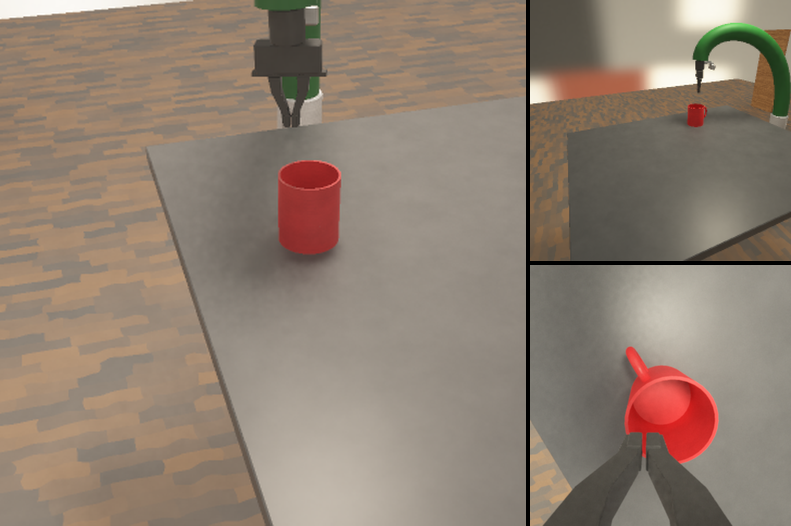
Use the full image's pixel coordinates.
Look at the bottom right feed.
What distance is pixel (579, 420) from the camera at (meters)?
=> About 0.294 m.
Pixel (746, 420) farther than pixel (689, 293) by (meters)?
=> About 0.049 m.
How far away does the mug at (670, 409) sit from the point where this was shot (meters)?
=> About 0.298 m.
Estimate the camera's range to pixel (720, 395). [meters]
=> About 0.304 m.
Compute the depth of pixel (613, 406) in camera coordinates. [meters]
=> About 0.293 m.
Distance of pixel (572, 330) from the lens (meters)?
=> About 0.265 m.
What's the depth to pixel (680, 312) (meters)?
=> About 0.272 m.
